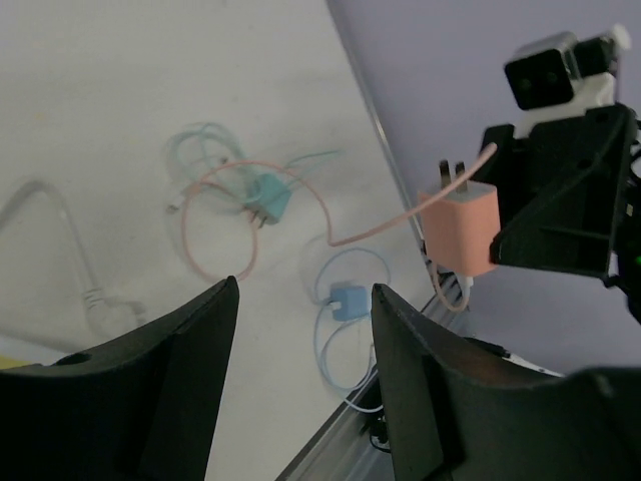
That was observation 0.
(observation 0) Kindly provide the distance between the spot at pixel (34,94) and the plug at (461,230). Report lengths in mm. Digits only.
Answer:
345
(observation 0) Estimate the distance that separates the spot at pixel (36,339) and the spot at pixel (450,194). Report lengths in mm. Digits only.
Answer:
301
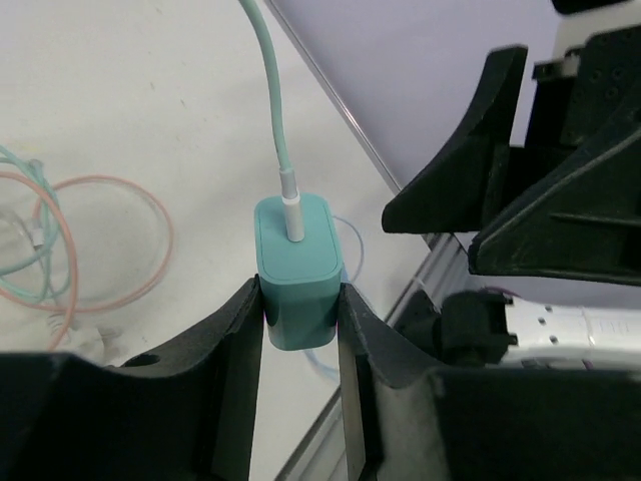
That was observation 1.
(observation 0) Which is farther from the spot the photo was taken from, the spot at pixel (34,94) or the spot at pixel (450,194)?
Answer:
spot at pixel (34,94)
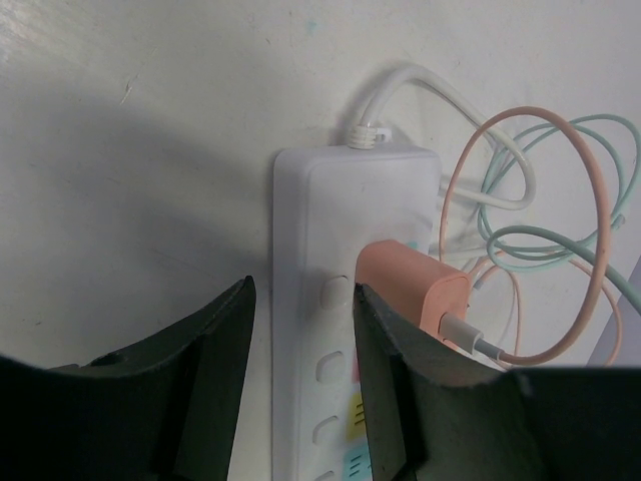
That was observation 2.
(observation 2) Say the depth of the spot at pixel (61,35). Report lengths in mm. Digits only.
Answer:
120
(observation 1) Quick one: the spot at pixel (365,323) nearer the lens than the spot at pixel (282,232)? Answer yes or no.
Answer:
yes
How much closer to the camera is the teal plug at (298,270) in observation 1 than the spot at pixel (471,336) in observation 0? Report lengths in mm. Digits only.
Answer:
681
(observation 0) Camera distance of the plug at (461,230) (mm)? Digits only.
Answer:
195
